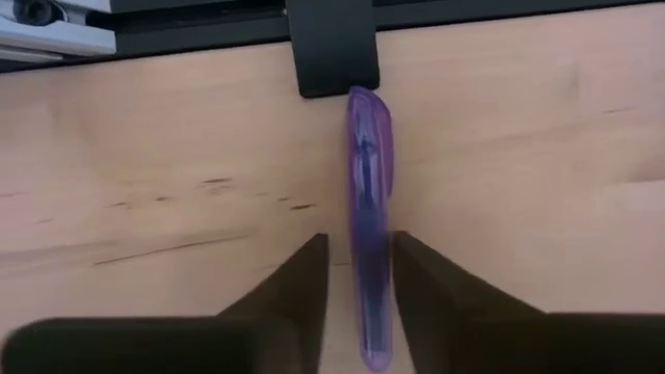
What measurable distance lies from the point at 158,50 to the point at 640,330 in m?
0.125

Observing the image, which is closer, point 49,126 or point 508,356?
point 508,356

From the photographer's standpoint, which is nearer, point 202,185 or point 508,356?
point 508,356

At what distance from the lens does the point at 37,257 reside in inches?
4.34

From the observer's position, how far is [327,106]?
0.356 ft

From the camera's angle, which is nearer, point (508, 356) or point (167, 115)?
point (508, 356)

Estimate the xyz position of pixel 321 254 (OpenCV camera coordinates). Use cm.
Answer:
(-0.2, 1.7, 8.8)

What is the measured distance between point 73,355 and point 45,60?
109 millimetres

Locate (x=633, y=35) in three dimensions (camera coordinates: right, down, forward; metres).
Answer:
(0.098, -0.049, 0.107)

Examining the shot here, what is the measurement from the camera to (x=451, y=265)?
0.263ft

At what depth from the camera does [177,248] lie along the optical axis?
0.110 m

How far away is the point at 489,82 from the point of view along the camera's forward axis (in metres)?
0.108

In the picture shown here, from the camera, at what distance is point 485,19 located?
10.6cm

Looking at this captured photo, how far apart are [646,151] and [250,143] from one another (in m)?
0.129

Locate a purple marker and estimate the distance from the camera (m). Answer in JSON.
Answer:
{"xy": [369, 209], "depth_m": 0.099}

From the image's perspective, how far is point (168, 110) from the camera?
10.8 centimetres

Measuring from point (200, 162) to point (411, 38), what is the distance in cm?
7.9

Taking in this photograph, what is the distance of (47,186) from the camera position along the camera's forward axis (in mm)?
109
